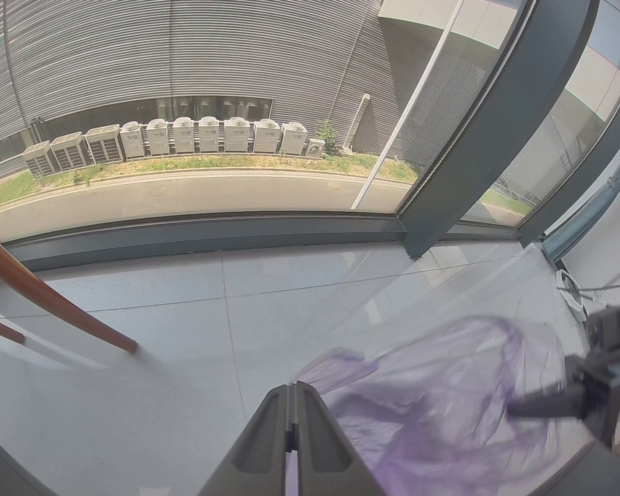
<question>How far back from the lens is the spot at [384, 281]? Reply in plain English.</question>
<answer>The depth of the spot at [384, 281] is 64.7 centimetres.</answer>
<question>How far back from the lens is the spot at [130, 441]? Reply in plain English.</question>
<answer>The depth of the spot at [130, 441] is 22.3 centimetres.</answer>
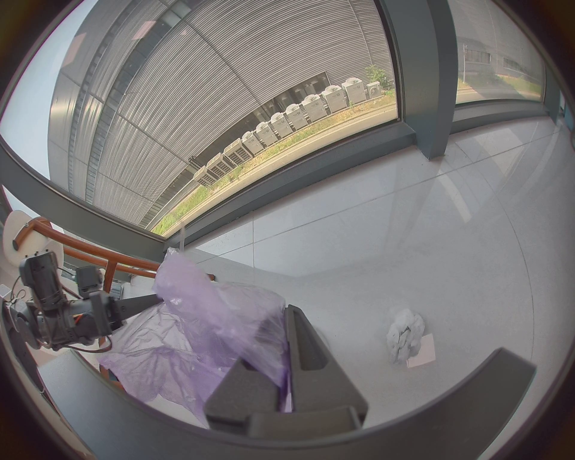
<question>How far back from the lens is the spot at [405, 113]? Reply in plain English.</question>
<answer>The depth of the spot at [405, 113] is 31.8 centimetres.</answer>
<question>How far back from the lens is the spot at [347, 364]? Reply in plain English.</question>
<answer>The depth of the spot at [347, 364] is 27.0 centimetres.</answer>
